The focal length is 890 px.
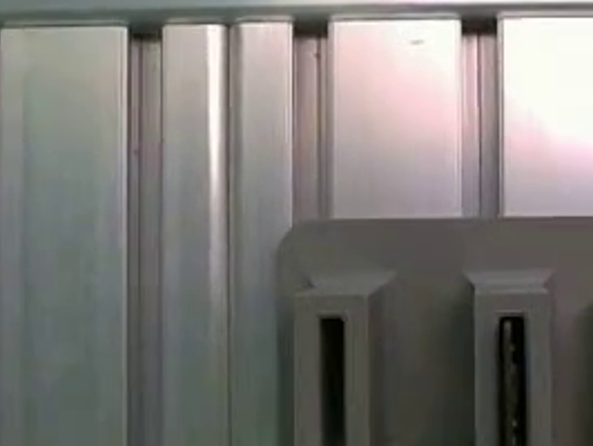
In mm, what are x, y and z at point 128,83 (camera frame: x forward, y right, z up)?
(215, -39, 33)

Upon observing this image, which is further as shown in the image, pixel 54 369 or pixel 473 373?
pixel 54 369

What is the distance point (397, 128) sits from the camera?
0.202 m

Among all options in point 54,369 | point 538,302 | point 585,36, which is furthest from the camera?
point 54,369

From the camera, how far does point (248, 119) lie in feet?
0.686

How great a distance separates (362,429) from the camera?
0.583 ft

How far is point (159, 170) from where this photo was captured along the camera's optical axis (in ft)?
0.704

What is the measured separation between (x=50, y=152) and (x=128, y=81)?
0.081 ft

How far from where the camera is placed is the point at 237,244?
8.28 inches

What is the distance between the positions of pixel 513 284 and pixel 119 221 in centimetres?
9.3

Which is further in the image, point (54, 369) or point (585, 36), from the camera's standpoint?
point (54, 369)

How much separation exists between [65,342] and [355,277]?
0.070 meters

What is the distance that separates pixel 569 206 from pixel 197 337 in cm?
9.1

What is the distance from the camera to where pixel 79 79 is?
8.52 inches

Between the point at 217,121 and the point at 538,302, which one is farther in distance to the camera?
the point at 217,121

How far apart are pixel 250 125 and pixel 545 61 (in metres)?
0.070

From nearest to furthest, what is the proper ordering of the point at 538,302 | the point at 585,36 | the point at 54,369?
the point at 538,302
the point at 585,36
the point at 54,369

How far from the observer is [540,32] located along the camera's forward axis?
196 millimetres

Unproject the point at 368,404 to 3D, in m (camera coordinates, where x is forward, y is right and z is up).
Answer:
(0.178, 0.015, -0.036)

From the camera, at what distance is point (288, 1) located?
206mm

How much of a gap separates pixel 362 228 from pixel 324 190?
15 millimetres

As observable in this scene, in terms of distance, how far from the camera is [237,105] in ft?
0.689

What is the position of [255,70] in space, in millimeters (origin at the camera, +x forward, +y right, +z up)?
(209, -9, 36)
